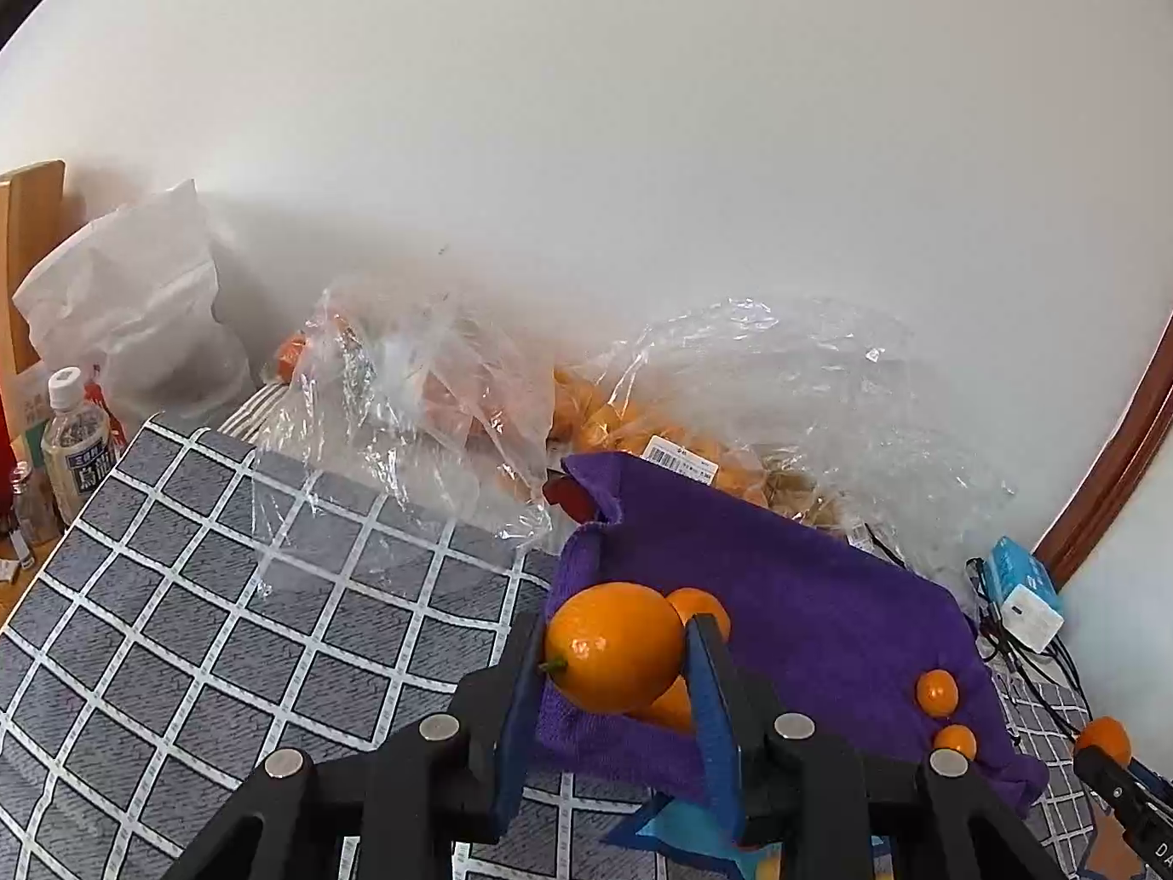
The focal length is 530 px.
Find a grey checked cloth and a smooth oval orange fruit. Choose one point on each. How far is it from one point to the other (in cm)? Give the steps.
Grey checked cloth: at (307, 624), depth ≈ 20.8 cm
Smooth oval orange fruit: at (615, 639), depth ≈ 10.4 cm
Difference in the image plane ≈ 14.6 cm
Depth difference = 20.8 − 10.4 = 10.4 cm
Distance = √(difference in the image plane² + depth difference²) = √(14.6² + 10.4²) = 17.9 cm
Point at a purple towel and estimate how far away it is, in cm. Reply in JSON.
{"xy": [842, 631], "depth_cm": 34.7}
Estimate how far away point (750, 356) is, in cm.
41.5
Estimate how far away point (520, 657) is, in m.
0.10
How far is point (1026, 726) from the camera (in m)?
0.34
